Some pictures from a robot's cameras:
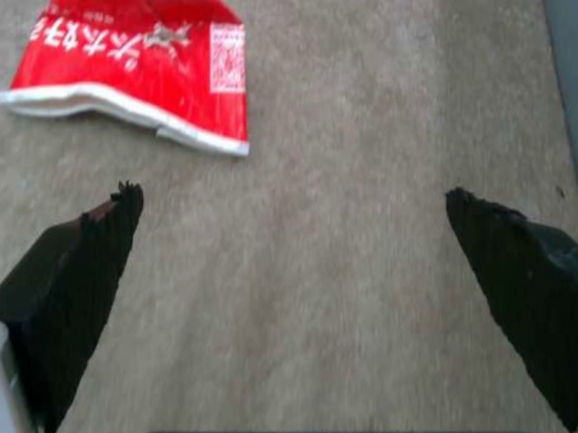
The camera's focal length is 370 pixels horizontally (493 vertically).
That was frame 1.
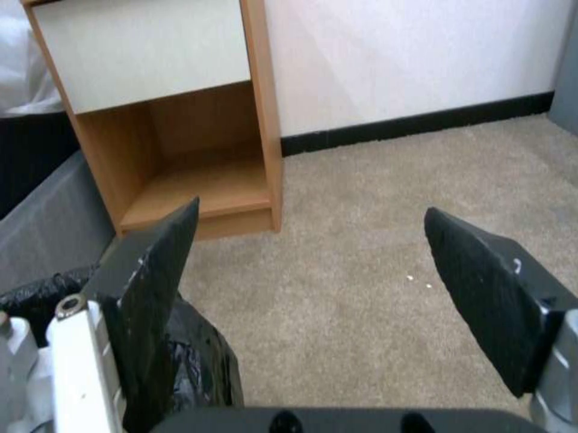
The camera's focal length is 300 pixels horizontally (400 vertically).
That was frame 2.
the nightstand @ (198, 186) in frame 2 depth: 0.782 m
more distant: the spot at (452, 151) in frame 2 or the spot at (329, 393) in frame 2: The spot at (452, 151) in frame 2
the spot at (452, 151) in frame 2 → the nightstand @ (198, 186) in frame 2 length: 0.726 m
